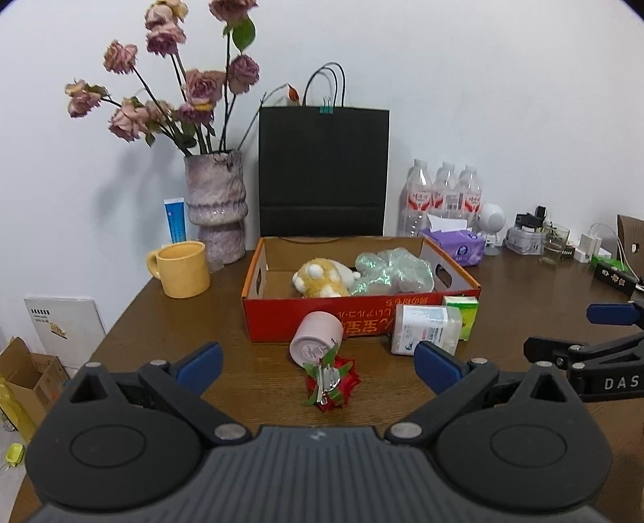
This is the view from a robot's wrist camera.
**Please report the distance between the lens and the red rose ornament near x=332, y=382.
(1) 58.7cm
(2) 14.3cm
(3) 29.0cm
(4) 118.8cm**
3

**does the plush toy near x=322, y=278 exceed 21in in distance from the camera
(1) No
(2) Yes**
1

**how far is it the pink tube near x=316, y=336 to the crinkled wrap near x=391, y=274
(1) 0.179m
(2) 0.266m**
1

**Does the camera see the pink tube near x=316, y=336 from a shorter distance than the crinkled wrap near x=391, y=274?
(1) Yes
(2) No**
1

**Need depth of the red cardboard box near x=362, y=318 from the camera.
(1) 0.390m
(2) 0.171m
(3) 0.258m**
1

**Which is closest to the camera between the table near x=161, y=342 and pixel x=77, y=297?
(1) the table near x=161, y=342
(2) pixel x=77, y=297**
1

